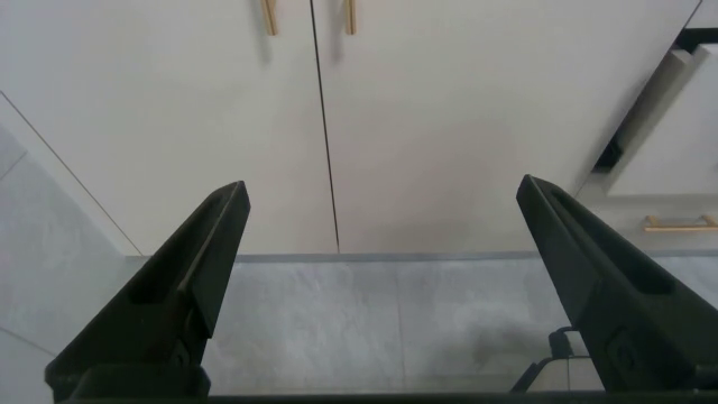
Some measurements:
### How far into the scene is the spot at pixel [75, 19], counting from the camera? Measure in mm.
366 millimeters, roughly.

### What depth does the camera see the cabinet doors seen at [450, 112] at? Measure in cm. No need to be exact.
Approximately 46 centimeters.

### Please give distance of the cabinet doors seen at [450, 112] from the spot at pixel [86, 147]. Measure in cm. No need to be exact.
47 centimeters or so.

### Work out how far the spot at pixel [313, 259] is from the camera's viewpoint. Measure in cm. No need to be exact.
The spot at pixel [313, 259] sits about 79 centimeters away.

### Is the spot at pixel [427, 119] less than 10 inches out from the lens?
No.

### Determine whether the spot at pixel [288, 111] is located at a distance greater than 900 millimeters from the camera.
No.

